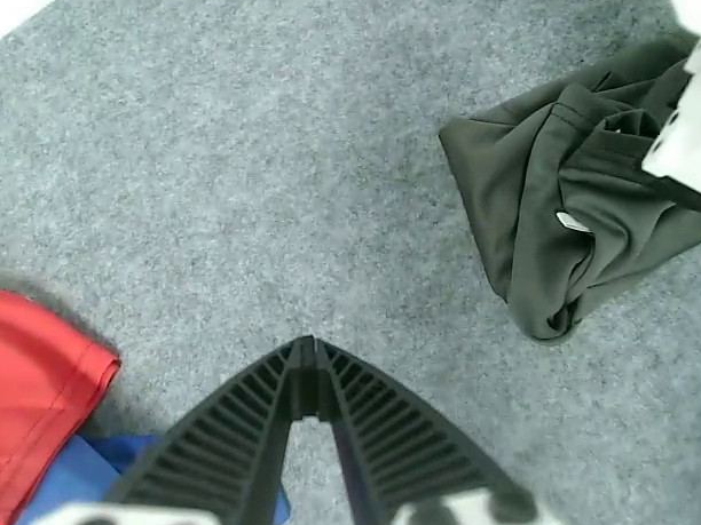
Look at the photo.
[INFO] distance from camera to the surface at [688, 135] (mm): 143
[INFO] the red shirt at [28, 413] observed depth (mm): 279
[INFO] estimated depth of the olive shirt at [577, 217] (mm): 270
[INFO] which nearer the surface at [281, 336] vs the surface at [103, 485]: surface at [103, 485]
